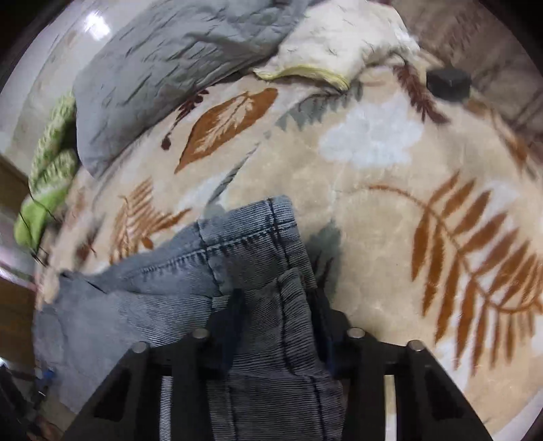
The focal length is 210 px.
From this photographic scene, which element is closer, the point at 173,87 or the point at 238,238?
the point at 238,238

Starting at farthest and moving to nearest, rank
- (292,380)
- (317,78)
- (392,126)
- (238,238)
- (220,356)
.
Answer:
(317,78) > (392,126) > (238,238) > (292,380) > (220,356)

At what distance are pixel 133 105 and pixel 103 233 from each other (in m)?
0.241

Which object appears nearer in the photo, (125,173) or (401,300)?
(401,300)

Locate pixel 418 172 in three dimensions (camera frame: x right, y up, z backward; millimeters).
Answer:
(110, 39, -127)

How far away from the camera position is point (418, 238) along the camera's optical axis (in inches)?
4.32

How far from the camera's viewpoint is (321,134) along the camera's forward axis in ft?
0.565

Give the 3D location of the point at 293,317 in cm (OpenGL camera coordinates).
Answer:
(1.0, -4.6, -9.1)

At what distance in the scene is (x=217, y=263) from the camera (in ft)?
0.404

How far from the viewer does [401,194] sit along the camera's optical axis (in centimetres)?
12.6

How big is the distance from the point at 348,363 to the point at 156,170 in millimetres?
307

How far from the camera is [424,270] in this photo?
0.101 metres

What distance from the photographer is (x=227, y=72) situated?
11.63 inches

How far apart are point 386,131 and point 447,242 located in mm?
107

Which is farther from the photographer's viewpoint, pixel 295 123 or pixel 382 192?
pixel 295 123

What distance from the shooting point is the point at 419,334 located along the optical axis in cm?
8.5

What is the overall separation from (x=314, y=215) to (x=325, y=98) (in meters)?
0.141

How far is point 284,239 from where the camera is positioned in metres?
0.117

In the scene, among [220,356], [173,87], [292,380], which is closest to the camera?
[220,356]

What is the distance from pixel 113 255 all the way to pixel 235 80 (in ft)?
1.110

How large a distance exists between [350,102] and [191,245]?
20.3cm

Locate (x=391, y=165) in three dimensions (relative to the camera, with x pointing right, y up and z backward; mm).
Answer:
(92, 44, -138)

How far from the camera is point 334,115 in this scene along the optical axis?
0.180 metres
